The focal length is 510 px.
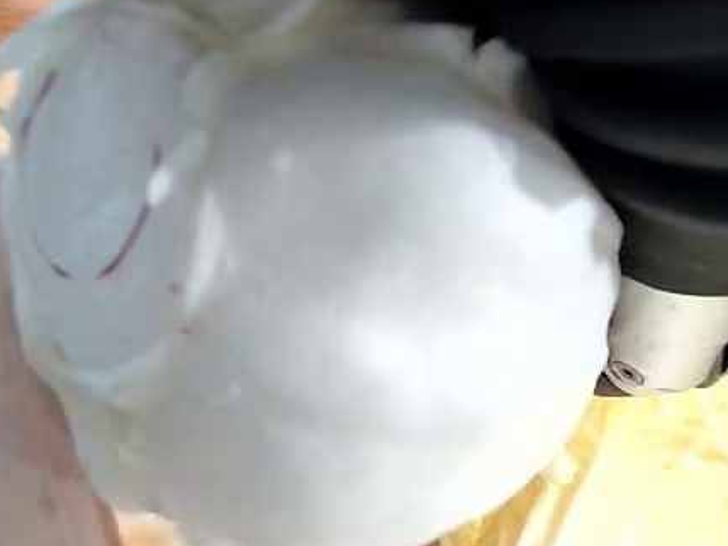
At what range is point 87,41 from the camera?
0.07 meters

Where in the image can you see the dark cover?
(606,44)

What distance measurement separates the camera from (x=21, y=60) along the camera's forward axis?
0.08m

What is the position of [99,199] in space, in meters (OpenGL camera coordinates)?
(-0.033, 0.009, -0.064)

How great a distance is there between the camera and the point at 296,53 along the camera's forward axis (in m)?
0.06

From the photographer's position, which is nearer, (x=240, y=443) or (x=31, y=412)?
(x=240, y=443)

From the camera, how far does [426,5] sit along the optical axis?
63 mm

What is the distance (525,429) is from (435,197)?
35 mm

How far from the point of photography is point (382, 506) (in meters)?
0.07

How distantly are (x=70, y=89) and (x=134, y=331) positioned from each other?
0.03 meters

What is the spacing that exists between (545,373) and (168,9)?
0.07m

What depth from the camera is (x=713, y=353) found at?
9.6cm

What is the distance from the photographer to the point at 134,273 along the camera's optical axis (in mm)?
62

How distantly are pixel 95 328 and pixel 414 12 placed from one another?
0.06 meters

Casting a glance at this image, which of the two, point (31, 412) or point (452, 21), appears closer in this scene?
point (452, 21)

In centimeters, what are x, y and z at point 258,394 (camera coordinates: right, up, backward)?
(-1.2, -1.4, -6.0)

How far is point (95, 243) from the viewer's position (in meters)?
0.07
